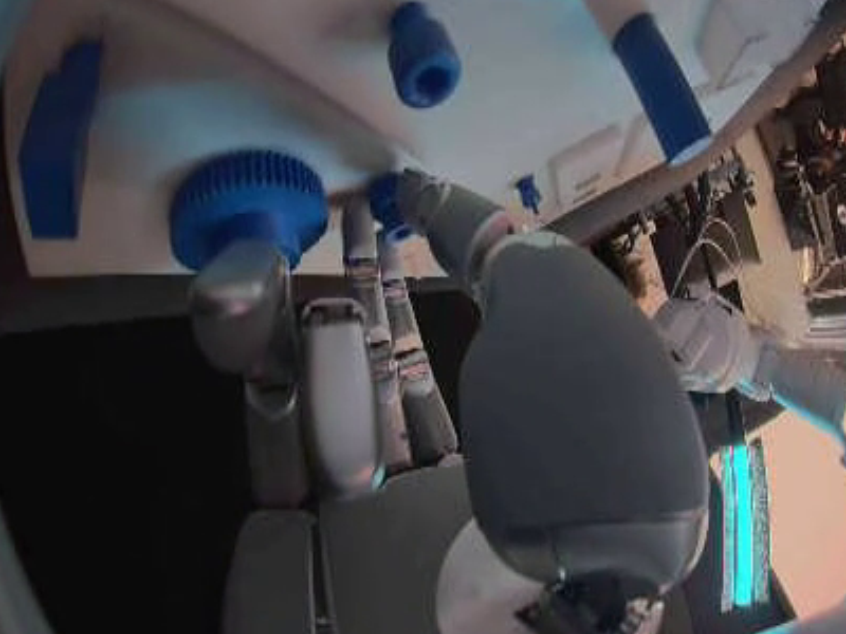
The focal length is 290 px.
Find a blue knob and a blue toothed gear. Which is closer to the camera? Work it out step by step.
Blue knob: at (421, 53), depth ≈ 4.9 cm
Blue toothed gear: at (250, 206), depth ≈ 7.7 cm
Comparison: 4.9 < 7.7
Answer: blue knob
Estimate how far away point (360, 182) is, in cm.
11.6
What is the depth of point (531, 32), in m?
0.073
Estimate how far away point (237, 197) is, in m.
0.071
